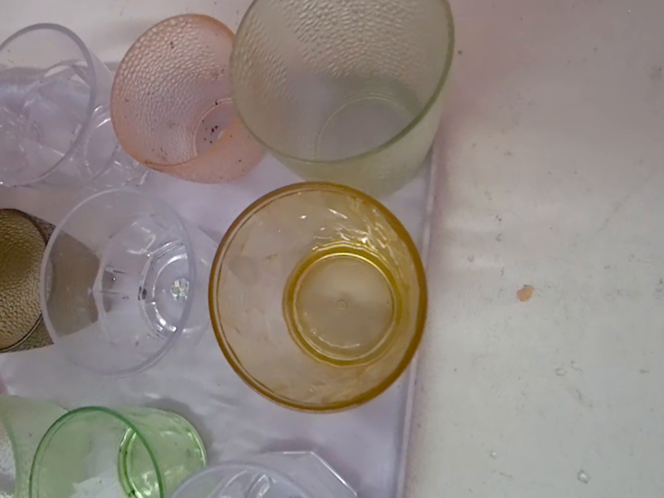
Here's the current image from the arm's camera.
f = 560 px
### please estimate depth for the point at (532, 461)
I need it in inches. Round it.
approximately 12 in

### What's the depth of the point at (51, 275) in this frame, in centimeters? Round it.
approximately 25 cm

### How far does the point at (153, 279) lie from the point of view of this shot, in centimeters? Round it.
approximately 33 cm

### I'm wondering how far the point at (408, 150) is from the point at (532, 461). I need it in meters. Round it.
approximately 0.15 m

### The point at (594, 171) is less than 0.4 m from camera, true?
yes

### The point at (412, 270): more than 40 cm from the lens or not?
no

